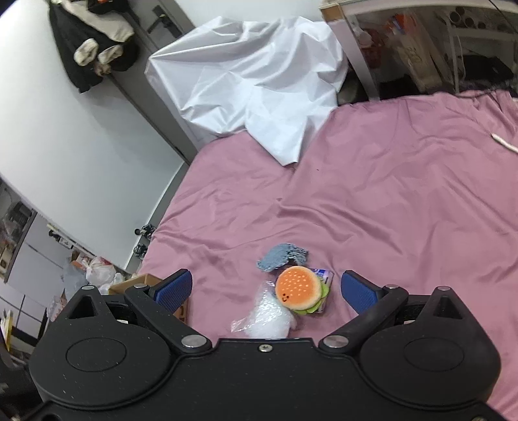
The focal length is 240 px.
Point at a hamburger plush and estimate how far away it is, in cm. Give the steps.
Pixel: (301, 291)
Edge pixels: (288, 308), (312, 271)
Size in pixels = √((312 − 288)² + (308 − 271)²) = 44 px
Real size ≈ 4.5 cm
Depth = focal length × real size / size in pixels = 240 × 4.5 / 44 = 24.5 cm
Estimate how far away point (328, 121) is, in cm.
43.8
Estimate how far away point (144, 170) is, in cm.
140.1
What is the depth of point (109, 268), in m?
1.199
